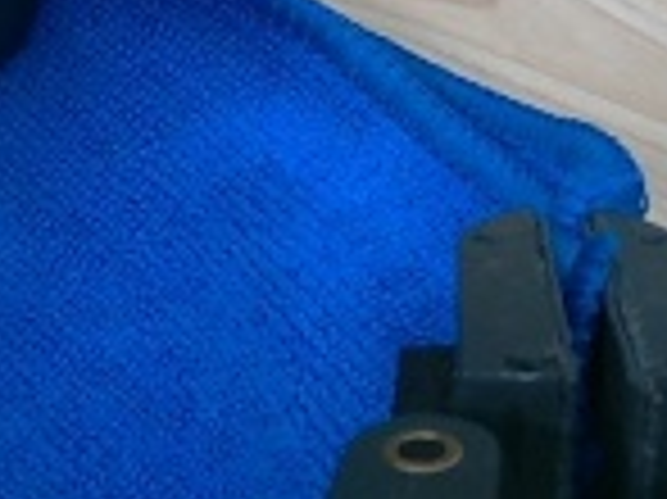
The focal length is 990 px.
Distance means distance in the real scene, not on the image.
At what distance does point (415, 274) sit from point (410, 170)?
0.65 inches

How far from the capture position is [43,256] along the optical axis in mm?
119

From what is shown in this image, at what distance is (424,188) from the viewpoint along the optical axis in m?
0.116

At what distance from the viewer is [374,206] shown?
0.114 meters

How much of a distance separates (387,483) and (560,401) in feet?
0.050

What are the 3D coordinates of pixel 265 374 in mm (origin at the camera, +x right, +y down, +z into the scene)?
(-7, 13, 105)

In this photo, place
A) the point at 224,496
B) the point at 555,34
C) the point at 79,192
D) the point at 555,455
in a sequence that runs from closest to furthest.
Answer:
1. the point at 555,455
2. the point at 224,496
3. the point at 79,192
4. the point at 555,34

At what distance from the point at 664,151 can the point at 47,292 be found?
0.097m

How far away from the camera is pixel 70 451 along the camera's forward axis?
10.4cm

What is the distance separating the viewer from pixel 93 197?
12.3 cm

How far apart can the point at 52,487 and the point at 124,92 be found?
5.2 cm

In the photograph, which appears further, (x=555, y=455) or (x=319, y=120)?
(x=319, y=120)

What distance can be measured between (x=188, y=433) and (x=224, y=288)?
1.7cm

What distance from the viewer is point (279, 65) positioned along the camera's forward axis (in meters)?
0.132

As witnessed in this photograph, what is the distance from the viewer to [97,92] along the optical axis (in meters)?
0.131

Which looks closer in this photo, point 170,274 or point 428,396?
point 428,396

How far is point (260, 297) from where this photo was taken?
0.110m

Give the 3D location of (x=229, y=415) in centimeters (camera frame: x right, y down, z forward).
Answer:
(-1.0, 1.7, 10.3)

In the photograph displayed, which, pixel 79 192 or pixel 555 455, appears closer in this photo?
pixel 555 455

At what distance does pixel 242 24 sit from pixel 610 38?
0.225ft

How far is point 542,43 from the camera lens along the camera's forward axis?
0.170 m

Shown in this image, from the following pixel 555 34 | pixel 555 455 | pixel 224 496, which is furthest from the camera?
pixel 555 34

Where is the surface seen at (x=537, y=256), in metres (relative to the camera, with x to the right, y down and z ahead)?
(0.018, 0.001, 0.087)
